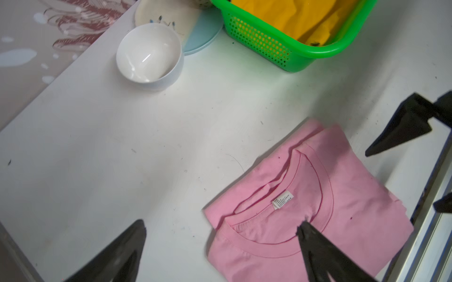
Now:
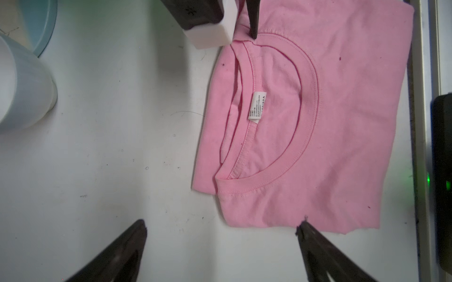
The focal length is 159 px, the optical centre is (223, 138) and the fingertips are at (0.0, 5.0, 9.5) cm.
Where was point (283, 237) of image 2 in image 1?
out of view
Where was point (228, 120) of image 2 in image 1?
[259, 191]
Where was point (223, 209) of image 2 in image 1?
[213, 244]
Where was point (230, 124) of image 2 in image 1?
[258, 194]
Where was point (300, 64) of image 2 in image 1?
[326, 200]
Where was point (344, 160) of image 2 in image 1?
out of view
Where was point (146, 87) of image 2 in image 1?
[224, 125]
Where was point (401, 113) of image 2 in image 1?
out of view
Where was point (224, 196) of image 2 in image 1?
[220, 236]
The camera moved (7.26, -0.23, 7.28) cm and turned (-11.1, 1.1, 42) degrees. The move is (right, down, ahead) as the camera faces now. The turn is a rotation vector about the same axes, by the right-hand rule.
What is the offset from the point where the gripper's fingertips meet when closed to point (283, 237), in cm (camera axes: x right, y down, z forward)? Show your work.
Match in image 1: out of view, so can't triangulate
Estimated depth ~ 20.9 cm
Right of the camera ~ 7.9 cm
Down from the camera ~ 12.3 cm
From the fingertips = (right, down, depth) - fingertips = (7.9, 12.3, 20.9) - (0.0, 5.0, 9.5) = (7.9, 7.3, 11.4) cm
Would closing now pinch that exact spot? no
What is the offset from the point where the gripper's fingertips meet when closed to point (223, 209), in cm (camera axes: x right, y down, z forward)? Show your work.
Match in image 1: (213, 244)
Lens distortion: small, but non-square pixels can throw off triangulation
Estimated depth ~ 20.7 cm
Right of the camera ~ -0.1 cm
Down from the camera ~ 8.8 cm
From the fingertips = (right, down, depth) - fingertips = (-0.1, 8.8, 20.7) - (0.0, 5.0, 9.5) = (-0.1, 3.8, 11.2) cm
Would closing now pinch that exact spot? no
